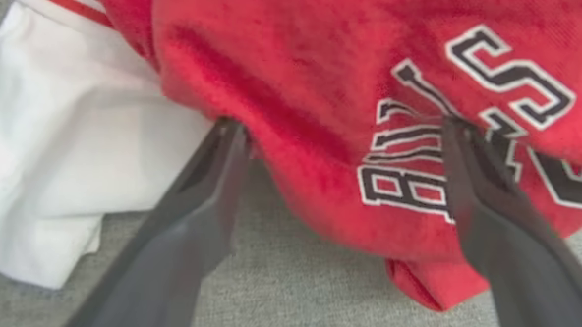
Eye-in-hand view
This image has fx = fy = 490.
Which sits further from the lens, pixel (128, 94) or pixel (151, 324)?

Pixel (128, 94)

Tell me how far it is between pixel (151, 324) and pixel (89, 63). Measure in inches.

3.9 inches

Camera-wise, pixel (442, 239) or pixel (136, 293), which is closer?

Pixel (136, 293)

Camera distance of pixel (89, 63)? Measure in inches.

5.7 inches

